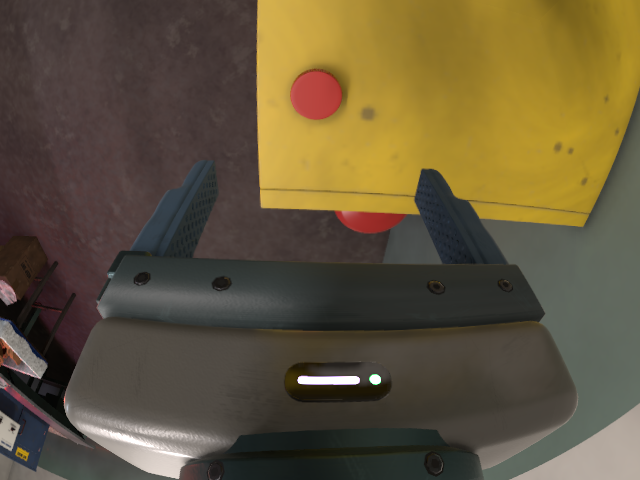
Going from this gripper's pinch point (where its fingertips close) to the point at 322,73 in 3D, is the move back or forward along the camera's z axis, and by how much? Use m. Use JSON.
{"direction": "forward", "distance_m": 0.082}

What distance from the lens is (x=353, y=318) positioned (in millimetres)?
66

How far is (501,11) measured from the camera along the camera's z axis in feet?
0.691

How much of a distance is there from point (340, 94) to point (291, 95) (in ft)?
0.135

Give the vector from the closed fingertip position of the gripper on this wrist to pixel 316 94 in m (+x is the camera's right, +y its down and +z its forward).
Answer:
(-0.002, -0.091, 0.093)

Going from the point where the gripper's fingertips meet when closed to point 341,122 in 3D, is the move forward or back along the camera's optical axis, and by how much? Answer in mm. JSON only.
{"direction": "forward", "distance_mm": 125}

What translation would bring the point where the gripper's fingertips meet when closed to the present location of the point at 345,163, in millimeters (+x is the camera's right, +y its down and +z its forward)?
(26, -45, 152)

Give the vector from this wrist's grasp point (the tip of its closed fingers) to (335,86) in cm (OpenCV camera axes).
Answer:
(1.4, -9.7, 8.9)

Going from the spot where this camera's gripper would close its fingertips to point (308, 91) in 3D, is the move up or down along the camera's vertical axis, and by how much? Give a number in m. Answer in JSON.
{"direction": "up", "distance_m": 0.093}

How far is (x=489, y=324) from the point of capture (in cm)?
6.8

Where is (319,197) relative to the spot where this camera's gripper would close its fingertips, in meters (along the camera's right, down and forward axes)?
(0.000, -0.014, 0.176)

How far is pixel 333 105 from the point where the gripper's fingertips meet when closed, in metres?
0.131

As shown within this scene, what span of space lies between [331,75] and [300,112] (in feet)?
0.137

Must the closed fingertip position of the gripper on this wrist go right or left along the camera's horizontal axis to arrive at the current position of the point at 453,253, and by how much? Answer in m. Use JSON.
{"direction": "right", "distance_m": 0.052}

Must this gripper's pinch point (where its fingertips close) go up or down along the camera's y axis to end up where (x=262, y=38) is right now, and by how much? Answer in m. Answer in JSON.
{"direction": "up", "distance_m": 0.139}

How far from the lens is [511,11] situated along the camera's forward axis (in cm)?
20.9

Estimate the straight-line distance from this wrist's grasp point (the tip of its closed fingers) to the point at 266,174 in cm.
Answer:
17.0

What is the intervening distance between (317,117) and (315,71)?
4.1cm

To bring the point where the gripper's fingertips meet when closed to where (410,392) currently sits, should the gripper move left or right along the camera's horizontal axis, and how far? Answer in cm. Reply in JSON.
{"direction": "right", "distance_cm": 1.7}

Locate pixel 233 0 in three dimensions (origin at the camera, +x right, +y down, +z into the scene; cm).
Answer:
(-29.3, -81.1, 86.8)
